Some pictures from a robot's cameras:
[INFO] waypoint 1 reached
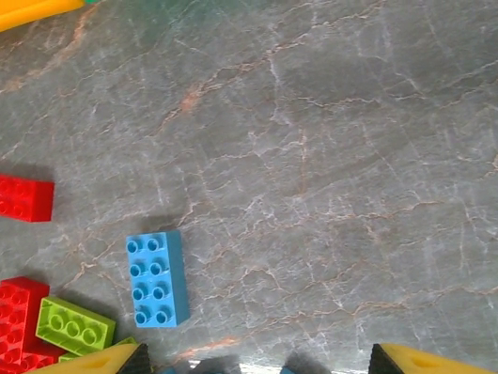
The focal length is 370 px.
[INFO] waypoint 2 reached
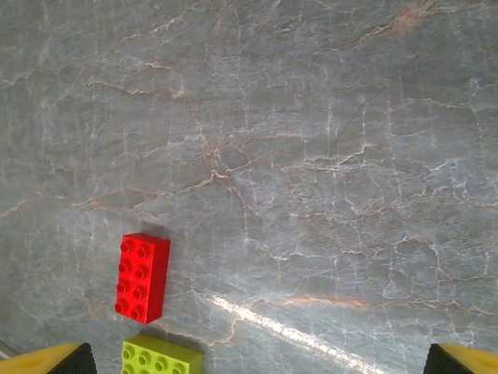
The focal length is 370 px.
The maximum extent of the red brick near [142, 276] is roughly 6.6 cm.
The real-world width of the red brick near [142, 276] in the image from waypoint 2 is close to 3.7 cm.
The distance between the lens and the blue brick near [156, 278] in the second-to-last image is 24.7 cm.
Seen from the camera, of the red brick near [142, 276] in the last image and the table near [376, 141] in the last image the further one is the red brick.
